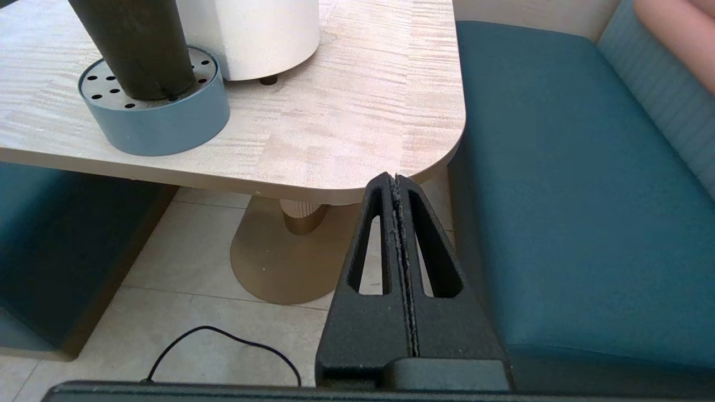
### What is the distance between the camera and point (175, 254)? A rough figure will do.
107 centimetres

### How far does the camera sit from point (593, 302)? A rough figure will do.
60 centimetres

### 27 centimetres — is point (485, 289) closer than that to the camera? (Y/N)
N

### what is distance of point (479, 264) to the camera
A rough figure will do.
70 centimetres

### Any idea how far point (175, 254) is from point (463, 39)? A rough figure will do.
114 centimetres

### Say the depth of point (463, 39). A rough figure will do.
120 centimetres

